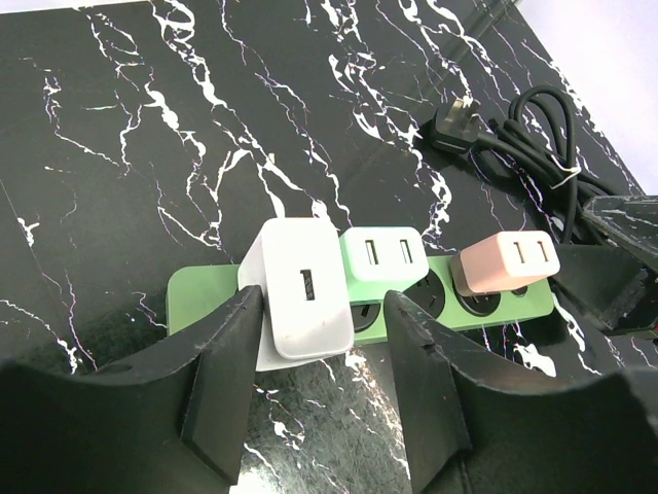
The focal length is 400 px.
**In this photo, is the white plug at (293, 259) on the left or the right side of the gripper?**
left

**Say right or left: where are the gripper jaws relative to the long green power strip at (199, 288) in the photo?**
right

**Would the fingertips stop short of being level with the long green power strip if the gripper moved 10 mm the way it points?**
yes

